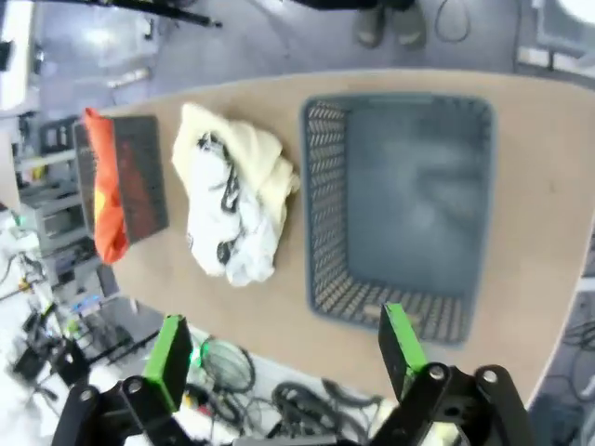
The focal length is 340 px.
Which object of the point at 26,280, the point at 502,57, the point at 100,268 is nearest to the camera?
the point at 502,57

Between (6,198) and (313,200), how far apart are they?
95.97 inches

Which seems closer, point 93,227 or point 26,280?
point 93,227

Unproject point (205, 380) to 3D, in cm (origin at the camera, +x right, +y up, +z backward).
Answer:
(-32.8, -53.4, -110.4)

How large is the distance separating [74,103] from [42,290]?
170.7 centimetres

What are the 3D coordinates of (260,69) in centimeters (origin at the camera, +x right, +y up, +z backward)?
(-17.5, 77.5, -148.5)

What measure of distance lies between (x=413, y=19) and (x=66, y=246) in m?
2.824

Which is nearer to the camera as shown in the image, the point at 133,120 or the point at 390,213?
the point at 390,213

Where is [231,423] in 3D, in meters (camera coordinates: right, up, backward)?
(-0.268, -0.776, -1.200)

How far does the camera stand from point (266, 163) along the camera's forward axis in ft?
1.657

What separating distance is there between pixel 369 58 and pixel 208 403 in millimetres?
1553

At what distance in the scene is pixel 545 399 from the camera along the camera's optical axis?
1.227 meters

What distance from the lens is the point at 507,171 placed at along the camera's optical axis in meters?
0.388

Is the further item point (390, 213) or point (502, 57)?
point (502, 57)

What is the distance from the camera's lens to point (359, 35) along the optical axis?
3.945 feet

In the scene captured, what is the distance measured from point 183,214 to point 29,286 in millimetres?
2525

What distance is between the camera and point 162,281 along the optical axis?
0.870 m

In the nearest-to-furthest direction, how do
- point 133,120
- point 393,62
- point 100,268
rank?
point 133,120 < point 393,62 < point 100,268

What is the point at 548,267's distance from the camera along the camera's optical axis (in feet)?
1.273

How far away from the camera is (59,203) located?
1.995 m

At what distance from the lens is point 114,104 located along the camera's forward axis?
84.92 inches

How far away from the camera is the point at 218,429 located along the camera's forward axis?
46.65 inches

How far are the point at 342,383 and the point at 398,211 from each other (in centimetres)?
38.9
